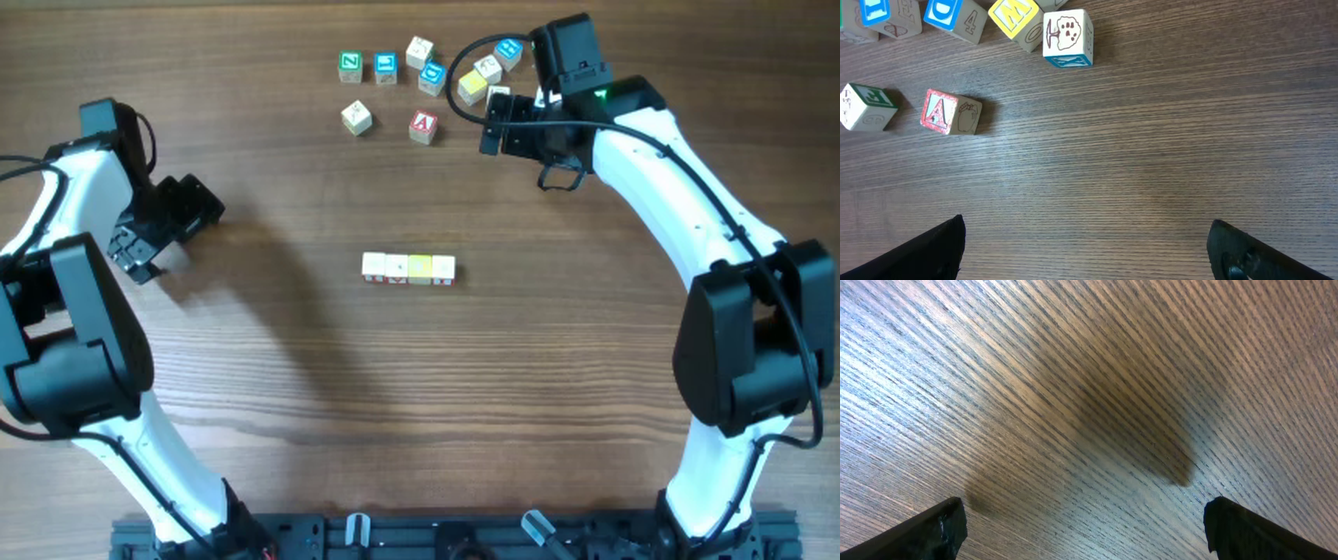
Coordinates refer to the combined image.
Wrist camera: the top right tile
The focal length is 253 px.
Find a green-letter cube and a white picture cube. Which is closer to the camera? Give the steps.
Green-letter cube: pixel (862, 105), depth: about 21.1 cm
White picture cube: pixel (1067, 35), depth: about 16.9 cm
Compare the depths: 16.9 < 21.1
Closer to the camera: white picture cube
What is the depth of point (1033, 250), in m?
0.209
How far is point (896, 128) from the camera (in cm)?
24.1
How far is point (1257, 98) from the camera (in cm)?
17.0
